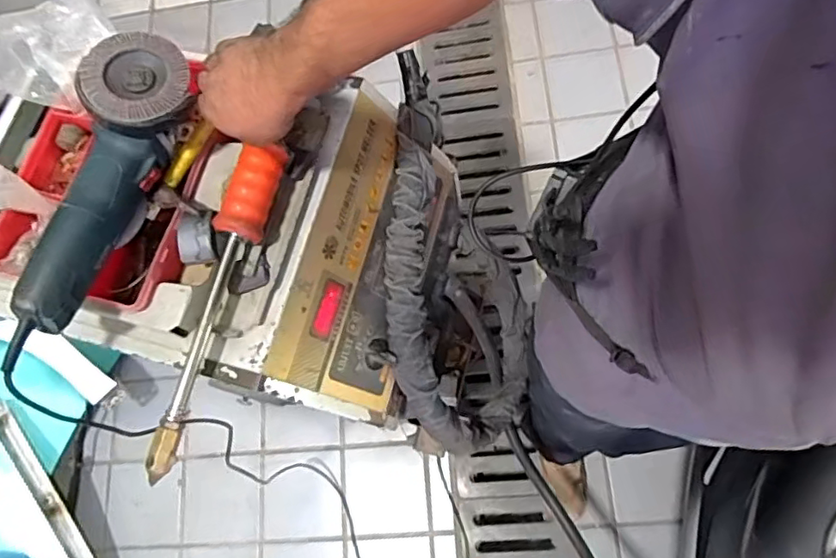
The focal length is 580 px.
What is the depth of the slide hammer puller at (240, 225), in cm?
58.9
